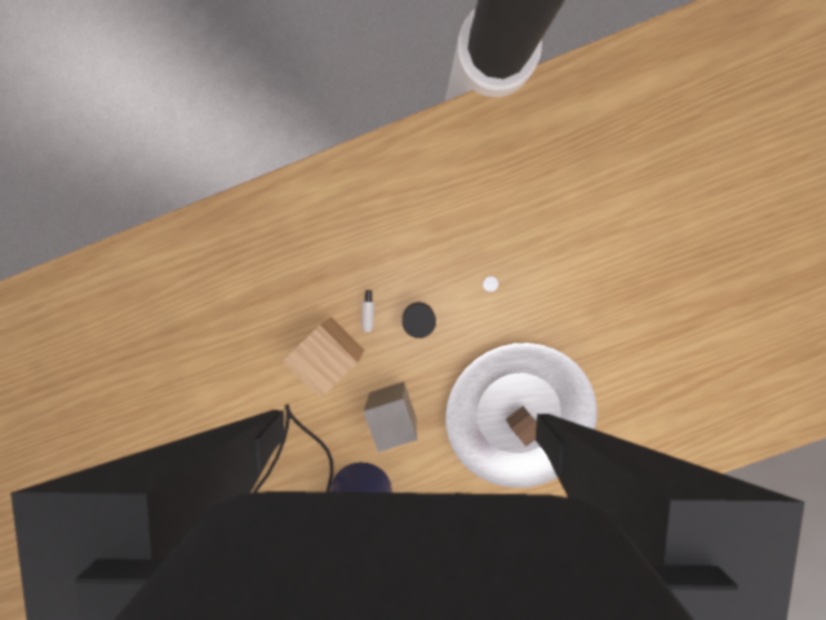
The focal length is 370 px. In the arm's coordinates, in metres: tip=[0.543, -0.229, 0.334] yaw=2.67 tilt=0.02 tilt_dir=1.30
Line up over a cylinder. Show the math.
Cylinder: at (418, 320)
Where the gripper would land: (410, 319)
Gap right in the picture ≈ 0.010 m
Gap up in the picture ≈ -0.002 m
Picture right, in the arm's axes = (cos(yaw), sin(yaw)) = (cos(2.67), sin(2.67)) = (-0.891, 0.454)
Picture up, in the arm's axes = (-sin(yaw), cos(yaw)) = (-0.454, -0.891)
Move = gap right · picture right + gap up · picture up = 0.010 · (-0.891, 0.454) + (-0.002) · (-0.454, -0.891) = (-0.008, 0.006) m
Goal = tip + move = (0.543, -0.229) + (-0.008, 0.006) = (0.535, -0.223) m
Distance to move = √((-0.008)² + 0.006²) = 0.010 m
Lined up already (within 0.02 m)? 0.010 < 0.02, so yes
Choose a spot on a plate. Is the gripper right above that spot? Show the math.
Plate: at (505, 394)
Where the gripper would land: (410, 319)
Gap right in the picture ≈ 0.120 m
Gap up in the picture ≈ -0.096 m
Picture right, in the arm's axes = (cos(yaw), sin(yaw)) = (cos(2.67), sin(2.67)) = (-0.891, 0.454)
Picture up, in the arm's axes = (-sin(yaw), cos(yaw)) = (-0.454, -0.891)
Move = gap right · picture right + gap up · picture up = 0.120 · (-0.891, 0.454) + (-0.096) · (-0.454, -0.891) = (-0.063, 0.140) m
Goal = tip + move = (0.543, -0.229) + (-0.063, 0.140) = (0.480, -0.089) m
Distance to move = √((-0.063)² + 0.140²) = 0.154 m
Lined up (within 0.02 m)? 0.154 ≥ 0.02, so no
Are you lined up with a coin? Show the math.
Coin: at (489, 283)
Where the gripper would land: (410, 319)
Gap right in the picture ≈ 0.094 m
Gap up in the picture ≈ 0.041 m
Picture right, in the arm's axes = (cos(yaw), sin(yaw)) = (cos(2.67), sin(2.67)) = (-0.891, 0.454)
Picture up, in the arm's axes = (-sin(yaw), cos(yaw)) = (-0.454, -0.891)
Move = gap right · picture right + gap up · picture up = 0.094 · (-0.891, 0.454) + 0.041 · (-0.454, -0.891) = (-0.102, 0.006) m
Goal = tip + move = (0.543, -0.229) + (-0.102, 0.006) = (0.441, -0.223) m
Distance to move = √((-0.102)² + 0.006²) = 0.102 m
Lined up (within 0.02 m)? 0.102 ≥ 0.02, so no
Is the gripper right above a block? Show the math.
Block: at (324, 357)
Where the gripper would land: (410, 319)
Gap right in the picture ≈ -0.092 m
Gap up in the picture ≈ -0.037 m
Picture right, in the arm's axes = (cos(yaw), sin(yaw)) = (cos(2.67), sin(2.67)) = (-0.891, 0.454)
Picture up, in the arm's axes = (-sin(yaw), cos(yaw)) = (-0.454, -0.891)
Move = gap right · picture right + gap up · picture up = -0.092 · (-0.891, 0.454) + (-0.037) · (-0.454, -0.891) = (0.099, -0.009) m
Goal = tip + move = (0.543, -0.229) + (0.099, -0.009) = (0.642, -0.238) m
Distance to move = √(0.099² + (-0.009)²) = 0.099 m
Lined up (within 0.02 m)? 0.099 ≥ 0.02, so no
